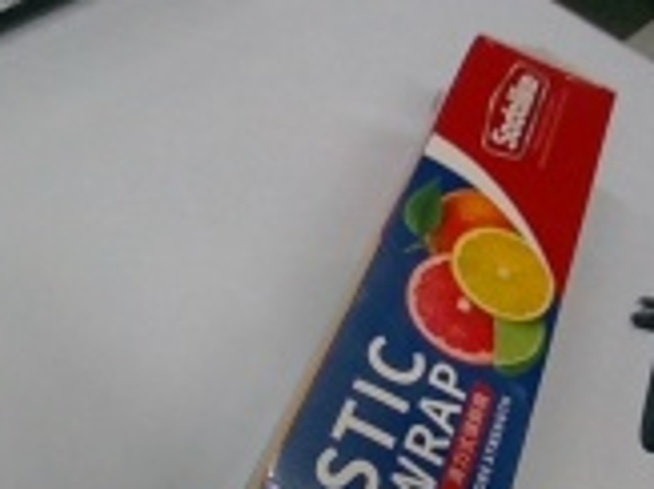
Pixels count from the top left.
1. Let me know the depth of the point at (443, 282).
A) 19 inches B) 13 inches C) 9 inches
C
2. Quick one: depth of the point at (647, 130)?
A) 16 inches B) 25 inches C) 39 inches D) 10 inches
A
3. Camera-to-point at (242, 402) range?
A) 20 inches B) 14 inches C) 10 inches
C
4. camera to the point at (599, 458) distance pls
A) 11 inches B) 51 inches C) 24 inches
A
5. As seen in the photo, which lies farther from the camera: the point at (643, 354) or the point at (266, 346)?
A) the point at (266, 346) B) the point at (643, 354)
B
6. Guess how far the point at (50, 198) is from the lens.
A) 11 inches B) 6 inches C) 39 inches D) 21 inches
A
